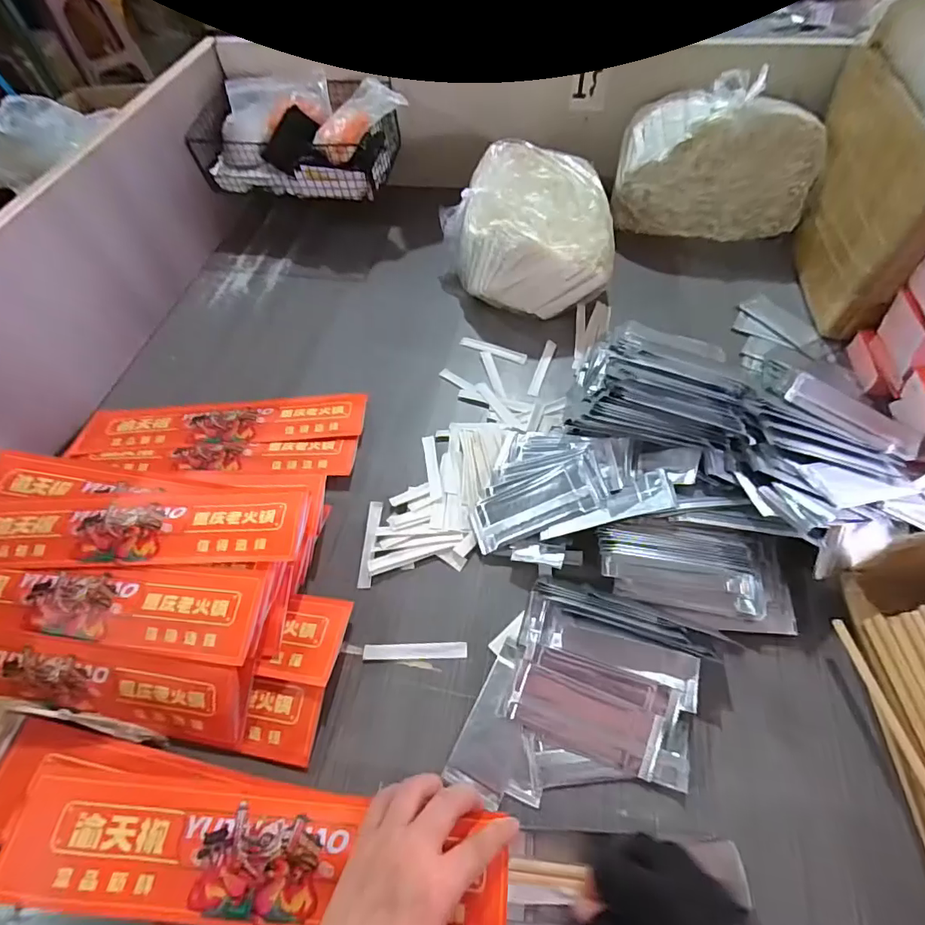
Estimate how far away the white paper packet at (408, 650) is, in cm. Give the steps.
Edge pixels: (362, 654), (467, 650)
Physical size ≈ 9.5 cm
Size in the image = √((467 − 362)² + (654 − 650)²) = 105 px
Focal length ≈ 500 px
Depth = focal length × physical size ÷ size in the image = 500 × 9.5 ÷ 105 = 45.2 cm
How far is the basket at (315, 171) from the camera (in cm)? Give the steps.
Edge pixels: (187, 130), (401, 139)
Physical size ≈ 31.8 cm
Size in the image = √((401 − 187)² + (139 − 130)²) = 214 px
Depth = focal length × physical size ÷ size in the image = 500 × 31.8 ÷ 214 = 74.3 cm
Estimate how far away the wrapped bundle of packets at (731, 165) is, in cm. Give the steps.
Edge pixels: (619, 154), (826, 154)
Physical size ≈ 28.8 cm
Size in the image = 826 − 619 = 207 px
Depth = focal length × physical size ÷ size in the image = 500 × 28.8 ÷ 207 = 69.6 cm
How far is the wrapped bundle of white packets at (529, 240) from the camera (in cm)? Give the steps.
Edge pixels: (529, 142), (529, 315)
Physical size ≈ 23.5 cm
Size in the image = 315 − 142 = 173 px
Depth = focal length × physical size ÷ size in the image = 500 × 23.5 ÷ 173 = 67.9 cm
